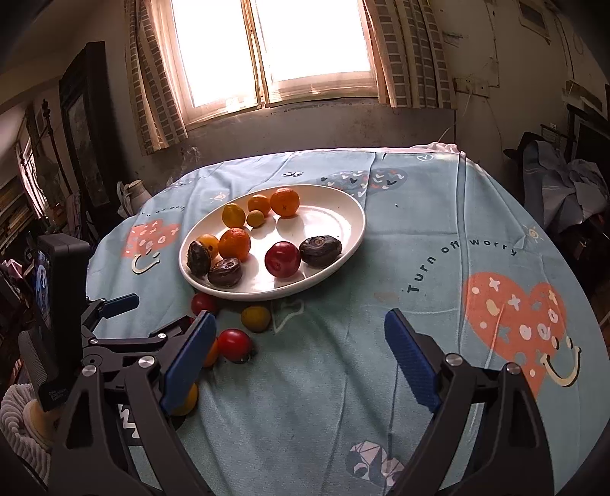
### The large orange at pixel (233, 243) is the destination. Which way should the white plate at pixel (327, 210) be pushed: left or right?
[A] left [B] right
[A]

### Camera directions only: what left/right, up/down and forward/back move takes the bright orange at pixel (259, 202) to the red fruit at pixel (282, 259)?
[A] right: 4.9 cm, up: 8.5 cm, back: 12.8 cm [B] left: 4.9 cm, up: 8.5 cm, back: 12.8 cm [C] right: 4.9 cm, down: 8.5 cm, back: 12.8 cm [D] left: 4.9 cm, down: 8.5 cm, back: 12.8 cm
[C]

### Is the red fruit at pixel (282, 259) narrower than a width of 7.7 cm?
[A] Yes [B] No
[A]

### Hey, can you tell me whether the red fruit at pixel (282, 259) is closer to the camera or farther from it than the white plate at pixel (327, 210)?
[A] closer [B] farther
[A]

